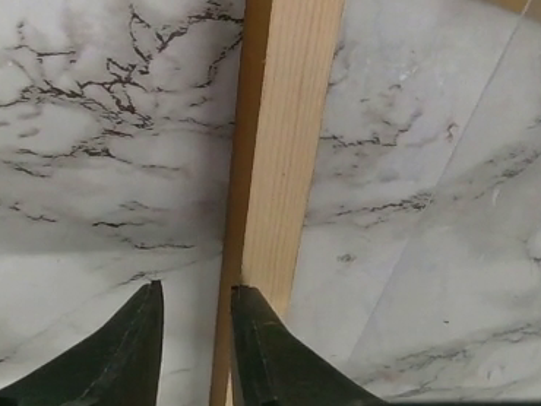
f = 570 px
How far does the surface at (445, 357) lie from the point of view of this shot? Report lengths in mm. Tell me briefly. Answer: From where the picture was taken, the surface at (445, 357) is about 229 mm away.
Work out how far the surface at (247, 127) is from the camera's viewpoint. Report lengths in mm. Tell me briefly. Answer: The surface at (247, 127) sits 138 mm from the camera.
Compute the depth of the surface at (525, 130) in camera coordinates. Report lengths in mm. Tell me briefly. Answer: In camera coordinates, the surface at (525, 130) has a depth of 177 mm.
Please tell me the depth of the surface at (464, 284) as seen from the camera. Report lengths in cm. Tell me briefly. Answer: Relative to the camera, the surface at (464, 284) sits at a depth of 20.8 cm.
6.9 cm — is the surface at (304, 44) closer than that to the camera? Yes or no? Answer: No
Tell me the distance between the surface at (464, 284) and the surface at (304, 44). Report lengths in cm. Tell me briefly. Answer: distance from the surface at (464, 284) to the surface at (304, 44) is roughly 12.1 cm
